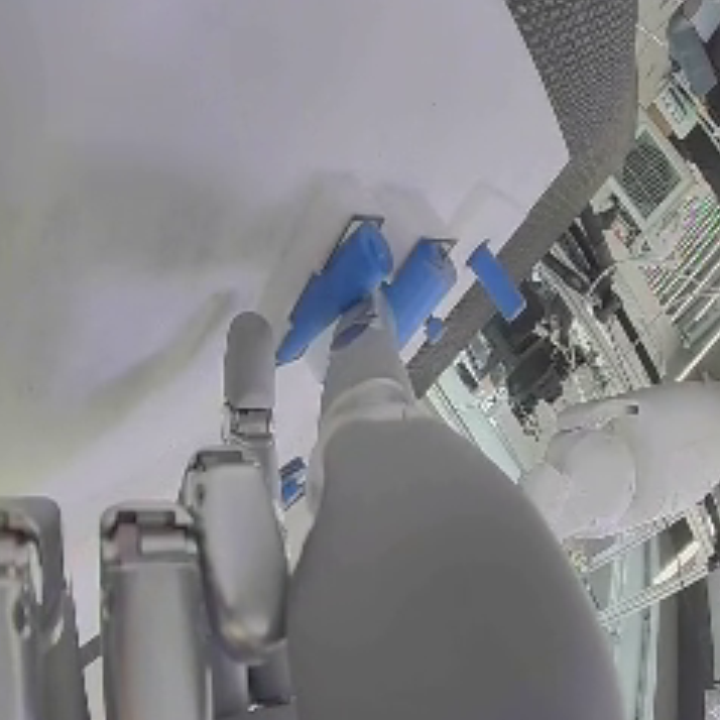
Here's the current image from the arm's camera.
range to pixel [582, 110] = 25.1 centimetres
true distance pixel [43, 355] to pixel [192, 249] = 4.0 centimetres
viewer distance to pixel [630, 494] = 33.1 centimetres
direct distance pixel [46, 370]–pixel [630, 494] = 42.7 centimetres
